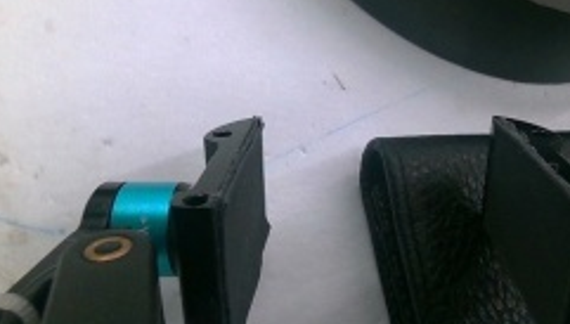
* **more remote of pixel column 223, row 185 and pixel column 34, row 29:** pixel column 34, row 29
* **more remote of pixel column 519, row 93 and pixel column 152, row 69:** pixel column 519, row 93
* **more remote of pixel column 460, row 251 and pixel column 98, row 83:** pixel column 98, row 83
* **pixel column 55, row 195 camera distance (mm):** 108
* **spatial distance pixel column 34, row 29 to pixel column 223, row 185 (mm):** 78
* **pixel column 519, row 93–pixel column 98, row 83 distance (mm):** 118
